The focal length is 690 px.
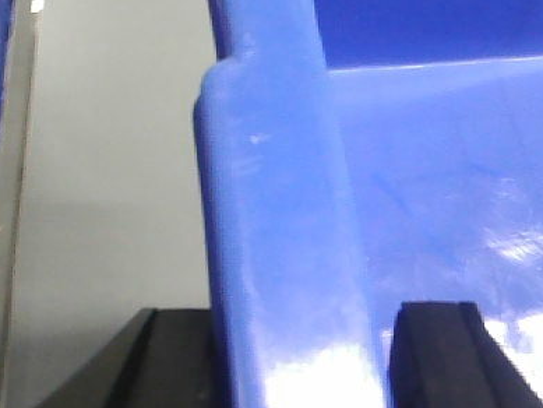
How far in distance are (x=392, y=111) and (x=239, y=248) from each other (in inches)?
8.77

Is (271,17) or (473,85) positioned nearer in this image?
(271,17)

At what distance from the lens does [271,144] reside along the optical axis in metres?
0.092

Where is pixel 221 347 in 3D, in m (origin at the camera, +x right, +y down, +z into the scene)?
(-0.007, 0.021, 0.104)

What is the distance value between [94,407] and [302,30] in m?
0.056

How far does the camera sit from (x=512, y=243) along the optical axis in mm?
295

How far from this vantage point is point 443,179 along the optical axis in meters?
0.305

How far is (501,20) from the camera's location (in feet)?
0.961

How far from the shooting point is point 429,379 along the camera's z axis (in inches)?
3.61

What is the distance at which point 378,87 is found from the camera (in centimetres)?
32.2

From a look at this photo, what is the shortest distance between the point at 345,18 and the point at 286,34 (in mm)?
203

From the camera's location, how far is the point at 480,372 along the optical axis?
0.092 m

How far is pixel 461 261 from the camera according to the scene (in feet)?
0.956

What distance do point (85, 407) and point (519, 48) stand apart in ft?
0.941

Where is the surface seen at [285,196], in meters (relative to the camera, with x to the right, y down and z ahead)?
(0.002, -0.001, 0.102)

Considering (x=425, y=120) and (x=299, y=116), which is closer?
(x=299, y=116)

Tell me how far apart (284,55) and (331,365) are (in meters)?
0.045

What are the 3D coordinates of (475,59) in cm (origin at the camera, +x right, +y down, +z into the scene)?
(9.6, -6.8, 32.2)

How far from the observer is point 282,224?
4.38 inches

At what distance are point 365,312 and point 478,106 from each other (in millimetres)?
234

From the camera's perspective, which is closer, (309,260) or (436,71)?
(309,260)
